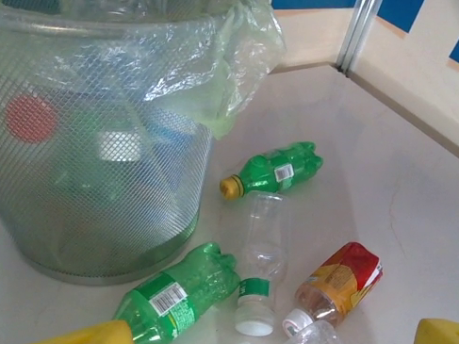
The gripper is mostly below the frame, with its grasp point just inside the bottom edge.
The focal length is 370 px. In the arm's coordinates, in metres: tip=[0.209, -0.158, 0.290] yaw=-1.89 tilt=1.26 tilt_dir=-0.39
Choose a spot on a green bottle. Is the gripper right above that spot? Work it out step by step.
Green bottle: pixel (177, 297)
Going straight down, the gripper lands: below the image
Gap right in the image ~ -0.039 m
Gap up in the image ~ 0.139 m
Image right, in the arm's axes = (cos(yaw), sin(yaw)) = (cos(-1.89), sin(-1.89)) = (-0.314, -0.949)
Image up, in the arm's axes = (-sin(yaw), cos(yaw)) = (0.949, -0.314)
Move = gap right * image right + gap up * image up = -0.039 * (-0.314, -0.949) + 0.139 * (0.949, -0.314) = (0.144, -0.007) m
Target = tip + move = (0.209, -0.158) + (0.144, -0.007) = (0.353, -0.165) m
Distance to move = sqrt(0.144**2 + (-0.007)**2) = 0.144 m
Lined up (within 0.02 m)? 0.144 >= 0.02, so no
